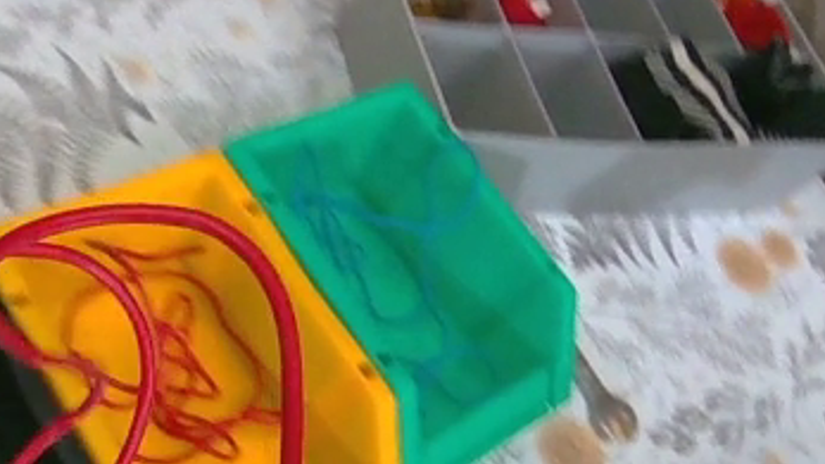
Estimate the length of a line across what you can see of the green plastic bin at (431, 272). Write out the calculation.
Actual size ≈ 18.0 cm
Edges: (341, 105), (509, 436)
Size in the image = √((509 - 341)² + (436 - 105)²) = 371 px
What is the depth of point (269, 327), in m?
0.426
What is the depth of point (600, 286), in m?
0.560
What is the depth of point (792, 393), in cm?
56.6
